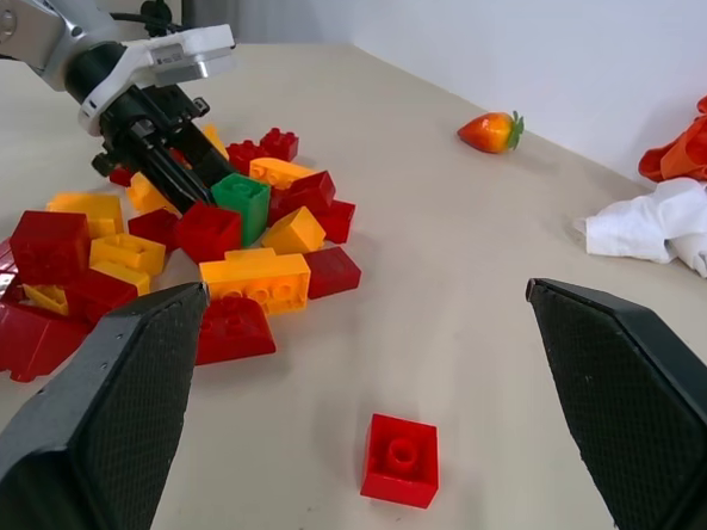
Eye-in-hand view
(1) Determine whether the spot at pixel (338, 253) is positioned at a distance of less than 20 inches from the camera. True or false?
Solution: true
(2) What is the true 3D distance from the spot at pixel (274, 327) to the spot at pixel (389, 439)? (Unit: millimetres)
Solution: 106 millimetres or so.
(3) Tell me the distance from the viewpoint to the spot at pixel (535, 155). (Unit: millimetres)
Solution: Approximately 622 millimetres.
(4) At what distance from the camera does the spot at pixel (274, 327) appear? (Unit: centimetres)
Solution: About 28.8 centimetres from the camera.
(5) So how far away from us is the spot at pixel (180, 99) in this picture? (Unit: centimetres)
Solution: Depth: 31.9 centimetres.
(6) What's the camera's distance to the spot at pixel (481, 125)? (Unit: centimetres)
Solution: Roughly 57.7 centimetres.
